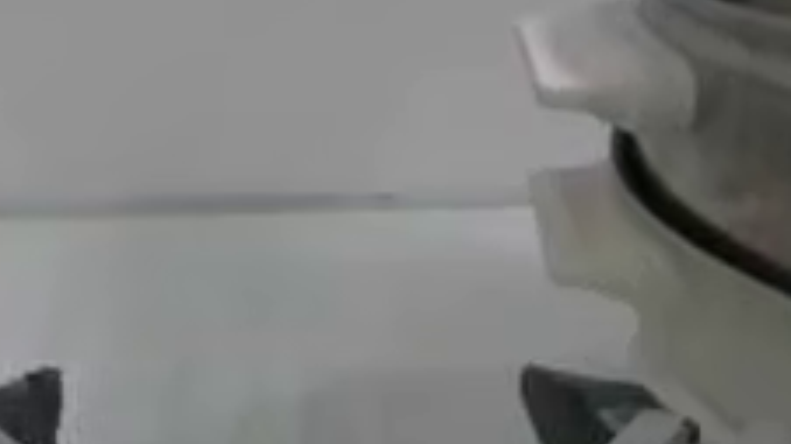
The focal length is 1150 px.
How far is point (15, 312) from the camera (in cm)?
61.9
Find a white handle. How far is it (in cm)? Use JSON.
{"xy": [610, 71], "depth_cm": 33.9}
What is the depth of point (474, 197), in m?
0.713
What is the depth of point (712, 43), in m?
0.313
